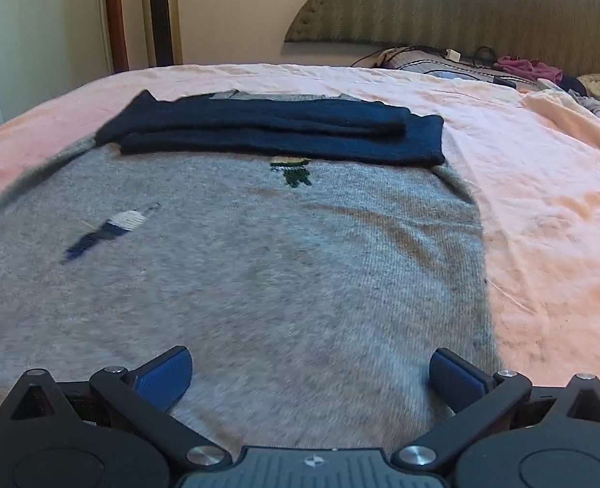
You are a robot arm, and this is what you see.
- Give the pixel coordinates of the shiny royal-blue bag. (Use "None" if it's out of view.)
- None
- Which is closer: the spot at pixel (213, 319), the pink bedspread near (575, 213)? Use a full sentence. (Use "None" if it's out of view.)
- Between the spot at pixel (213, 319) and the pink bedspread near (575, 213), the one that comes first in depth is the spot at pixel (213, 319).
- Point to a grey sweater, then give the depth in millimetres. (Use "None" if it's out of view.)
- (269, 271), 188 mm
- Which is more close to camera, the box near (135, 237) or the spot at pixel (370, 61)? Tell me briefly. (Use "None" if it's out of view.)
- None
